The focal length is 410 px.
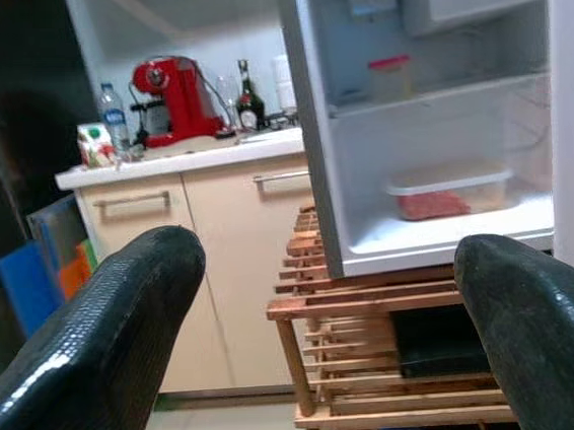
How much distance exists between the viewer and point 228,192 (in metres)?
1.022

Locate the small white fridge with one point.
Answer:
(444, 115)

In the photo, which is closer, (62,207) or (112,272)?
(112,272)

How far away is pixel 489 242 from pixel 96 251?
3.927ft

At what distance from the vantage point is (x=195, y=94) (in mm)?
1326

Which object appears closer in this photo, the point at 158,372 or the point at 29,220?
the point at 158,372

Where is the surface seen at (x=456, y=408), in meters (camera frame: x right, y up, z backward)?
(0.246, -0.279, -0.588)

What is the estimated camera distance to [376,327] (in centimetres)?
76.1

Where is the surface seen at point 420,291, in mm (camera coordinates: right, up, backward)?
(174, -100, -532)

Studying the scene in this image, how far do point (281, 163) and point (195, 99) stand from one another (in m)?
0.516

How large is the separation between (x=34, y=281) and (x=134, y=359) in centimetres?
116.8

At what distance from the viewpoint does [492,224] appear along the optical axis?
56.8cm

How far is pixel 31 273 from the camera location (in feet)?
3.426

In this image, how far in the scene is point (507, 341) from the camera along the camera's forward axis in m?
0.078

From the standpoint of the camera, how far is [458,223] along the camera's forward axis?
23.41 inches

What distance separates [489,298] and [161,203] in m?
1.043

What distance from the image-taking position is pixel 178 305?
3.49 inches

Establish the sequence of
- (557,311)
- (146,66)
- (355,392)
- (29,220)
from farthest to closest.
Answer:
1. (146,66)
2. (29,220)
3. (355,392)
4. (557,311)
